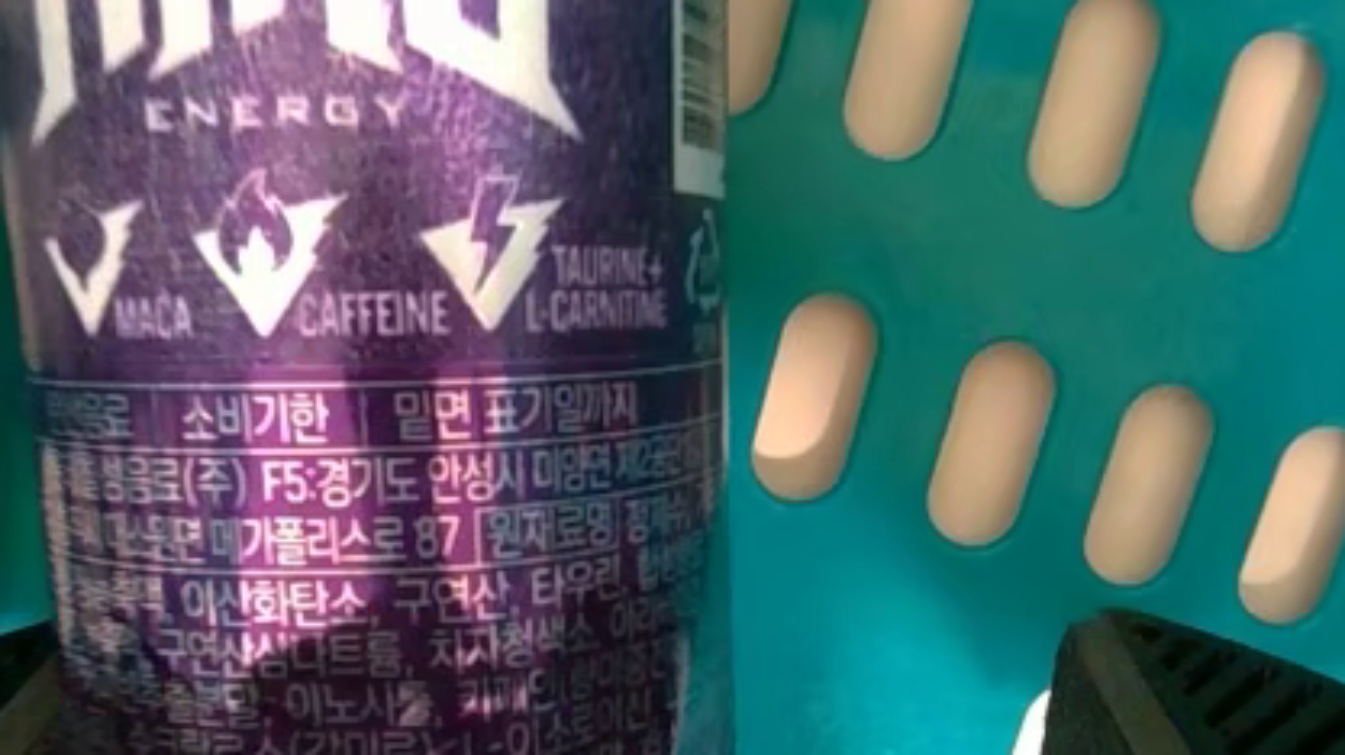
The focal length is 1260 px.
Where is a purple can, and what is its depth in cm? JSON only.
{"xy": [391, 753], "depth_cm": 8.5}
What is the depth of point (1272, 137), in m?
0.129
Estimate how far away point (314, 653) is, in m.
0.084
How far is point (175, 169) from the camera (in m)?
0.079
